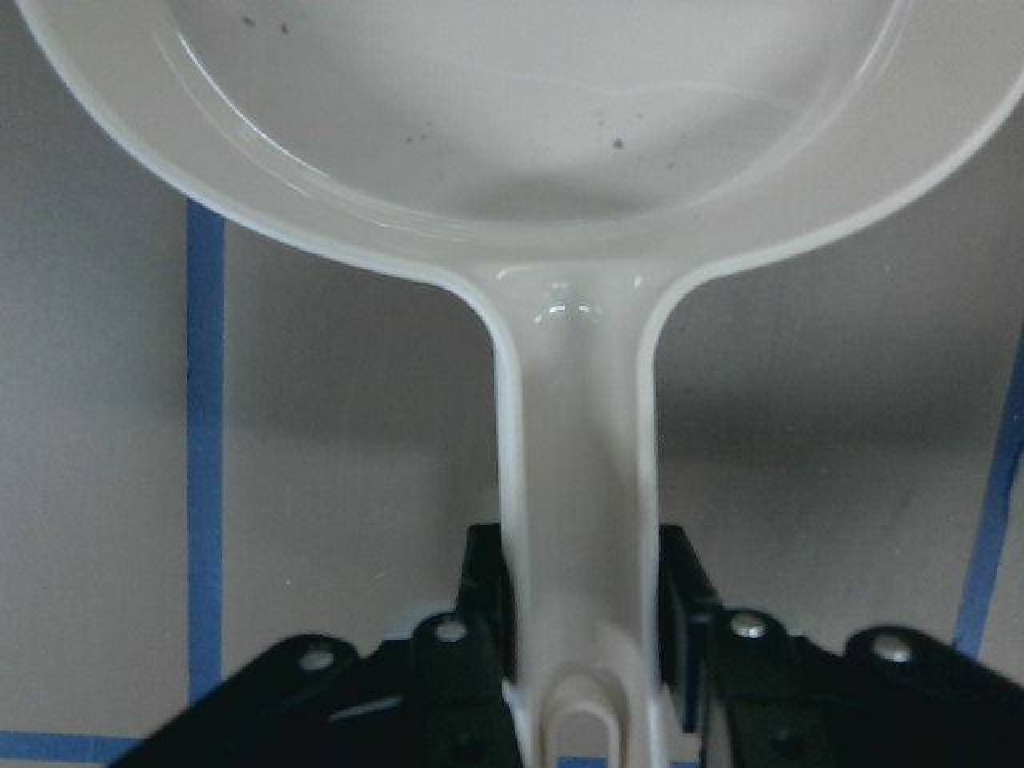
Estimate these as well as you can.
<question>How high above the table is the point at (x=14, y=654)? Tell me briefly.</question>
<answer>Its height is 0.0cm.</answer>
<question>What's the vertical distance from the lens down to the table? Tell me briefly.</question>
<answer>It's 21.4cm up.</answer>
